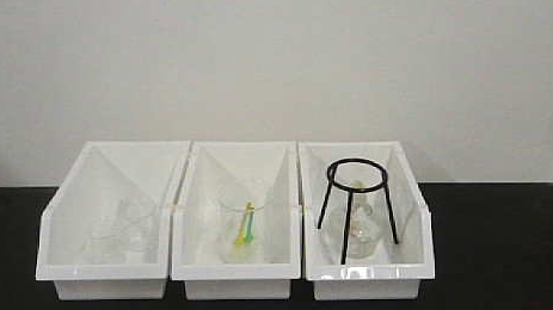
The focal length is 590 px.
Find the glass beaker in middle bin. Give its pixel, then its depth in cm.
(244, 229), 83.3 cm
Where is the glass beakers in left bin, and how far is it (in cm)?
(110, 234), 85.3 cm
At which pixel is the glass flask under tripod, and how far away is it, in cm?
(357, 234), 82.0 cm
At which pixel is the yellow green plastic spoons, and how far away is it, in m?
(246, 235), 0.818 m
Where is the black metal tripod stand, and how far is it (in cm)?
(332, 169), 88.8 cm
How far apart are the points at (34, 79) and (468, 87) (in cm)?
67.7
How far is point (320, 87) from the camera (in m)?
0.92
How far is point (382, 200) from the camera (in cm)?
91.0
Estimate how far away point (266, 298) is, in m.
0.74
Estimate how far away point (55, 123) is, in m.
0.94
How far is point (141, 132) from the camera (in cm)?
94.2
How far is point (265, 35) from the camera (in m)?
0.88
